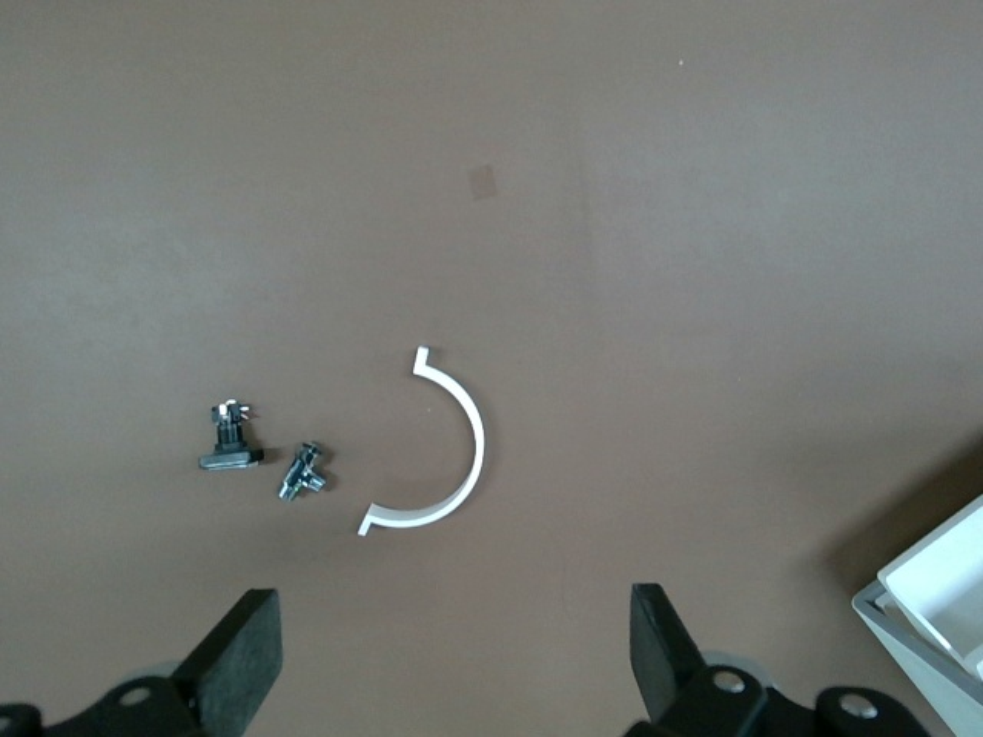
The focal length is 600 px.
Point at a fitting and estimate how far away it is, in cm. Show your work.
Location: (303, 472)
Edges: (289, 467), (325, 485)
Span in pixels = √((325 - 289)² + (485 - 467)²) = 40 px
Physical span ≈ 3.8 cm
Distance from the camera = focal length × physical span / span in pixels = 600 × 3.8 / 40 = 57.0 cm
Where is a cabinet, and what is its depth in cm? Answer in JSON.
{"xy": [936, 591], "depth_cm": 50.4}
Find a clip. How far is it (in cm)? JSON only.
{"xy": [232, 436], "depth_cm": 57.0}
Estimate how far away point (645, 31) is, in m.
0.54
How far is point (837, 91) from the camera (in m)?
0.55
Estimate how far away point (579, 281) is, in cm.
56.7
